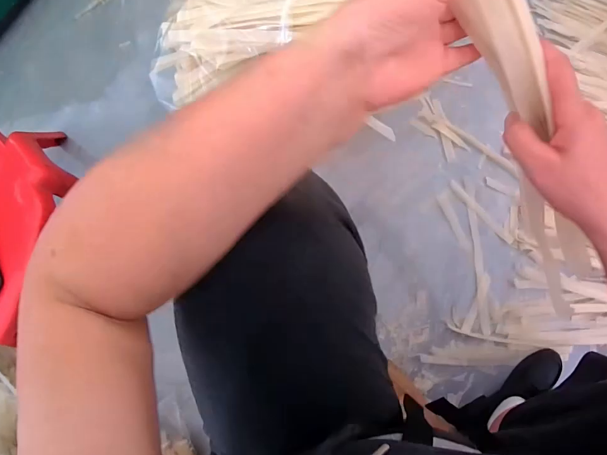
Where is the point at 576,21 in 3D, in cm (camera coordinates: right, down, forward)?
(67.5, -53.0, 70.3)

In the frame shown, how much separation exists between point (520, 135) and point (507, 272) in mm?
538

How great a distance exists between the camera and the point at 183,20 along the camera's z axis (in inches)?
19.73

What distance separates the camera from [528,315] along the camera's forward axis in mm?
656

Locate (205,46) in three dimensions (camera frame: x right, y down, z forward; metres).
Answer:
(-0.157, -0.258, 0.518)

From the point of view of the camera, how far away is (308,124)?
0.190m

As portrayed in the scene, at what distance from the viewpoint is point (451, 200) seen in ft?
2.345

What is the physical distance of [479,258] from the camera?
693mm

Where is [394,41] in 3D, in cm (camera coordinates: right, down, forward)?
(4.4, -9.5, 17.7)

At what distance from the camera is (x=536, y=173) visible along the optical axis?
8.68 inches

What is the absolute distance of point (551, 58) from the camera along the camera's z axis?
7.96 inches

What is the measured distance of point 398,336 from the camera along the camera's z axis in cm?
69.5

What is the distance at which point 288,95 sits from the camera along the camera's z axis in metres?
0.178
